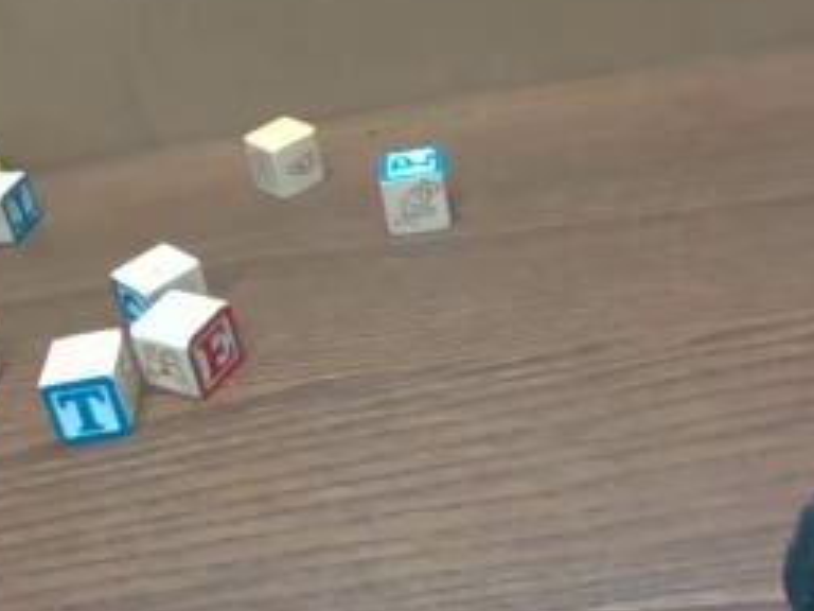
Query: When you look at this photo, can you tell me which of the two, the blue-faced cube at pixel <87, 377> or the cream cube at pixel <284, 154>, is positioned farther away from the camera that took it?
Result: The cream cube.
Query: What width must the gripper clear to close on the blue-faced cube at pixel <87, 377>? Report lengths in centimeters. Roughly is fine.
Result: ~4 centimeters.
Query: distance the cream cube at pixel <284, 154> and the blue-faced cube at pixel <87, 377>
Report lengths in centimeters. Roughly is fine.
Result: ~19 centimeters.
